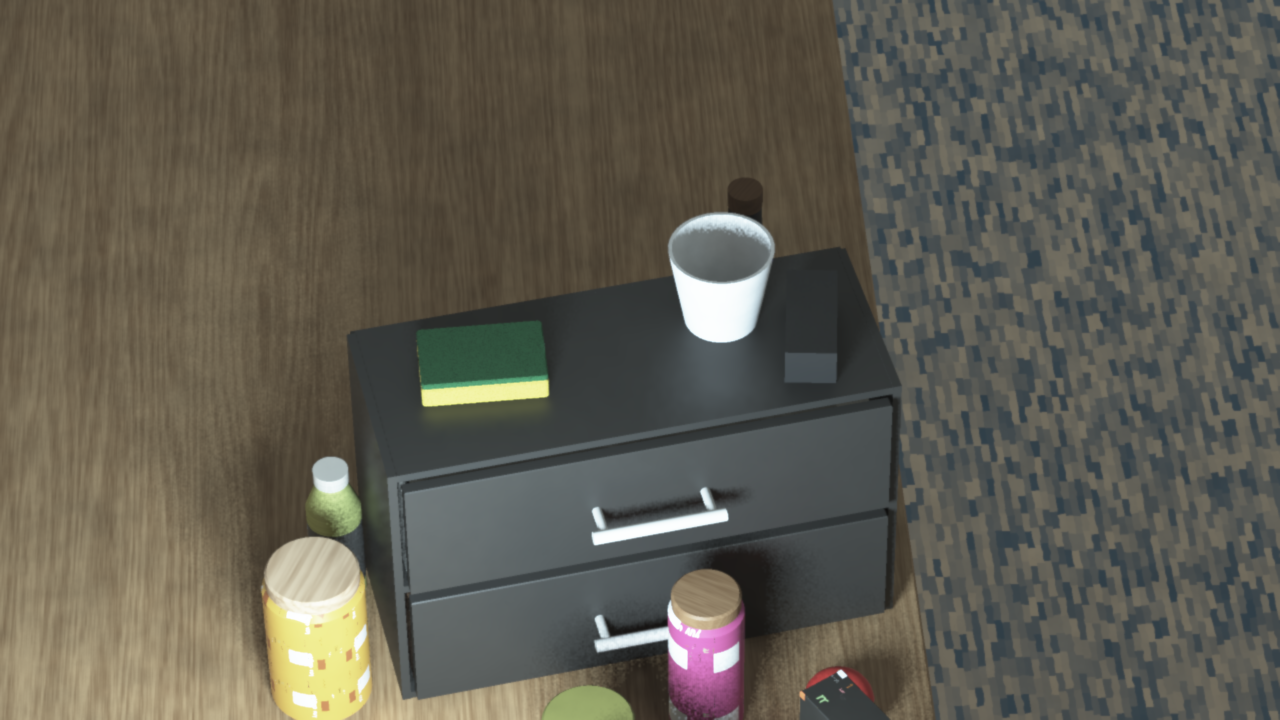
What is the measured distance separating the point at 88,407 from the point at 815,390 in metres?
0.744

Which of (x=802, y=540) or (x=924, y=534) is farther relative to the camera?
(x=924, y=534)

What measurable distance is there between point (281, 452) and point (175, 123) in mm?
468

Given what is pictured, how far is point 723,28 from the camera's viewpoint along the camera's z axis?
4483mm

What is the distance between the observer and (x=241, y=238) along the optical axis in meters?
4.269

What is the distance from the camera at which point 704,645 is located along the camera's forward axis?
12.214 ft

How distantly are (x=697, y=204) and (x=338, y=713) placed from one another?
721 mm

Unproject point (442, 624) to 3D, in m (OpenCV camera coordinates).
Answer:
(-0.164, 0.220, 3.779)

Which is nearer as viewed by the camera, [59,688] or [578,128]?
[59,688]

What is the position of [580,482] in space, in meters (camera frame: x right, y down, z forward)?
(-0.048, 0.100, 3.703)

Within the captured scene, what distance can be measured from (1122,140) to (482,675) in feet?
6.821

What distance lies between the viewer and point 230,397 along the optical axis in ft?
13.500

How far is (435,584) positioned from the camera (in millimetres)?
3744

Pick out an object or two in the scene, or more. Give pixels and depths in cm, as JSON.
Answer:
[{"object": "jar", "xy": [706, 647], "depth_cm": 372.4}]

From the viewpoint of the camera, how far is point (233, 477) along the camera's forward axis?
4.042 metres

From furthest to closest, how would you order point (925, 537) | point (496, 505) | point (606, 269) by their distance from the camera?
point (925, 537) > point (606, 269) > point (496, 505)

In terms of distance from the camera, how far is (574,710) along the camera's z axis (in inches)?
143.92

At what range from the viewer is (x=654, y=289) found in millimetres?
3821
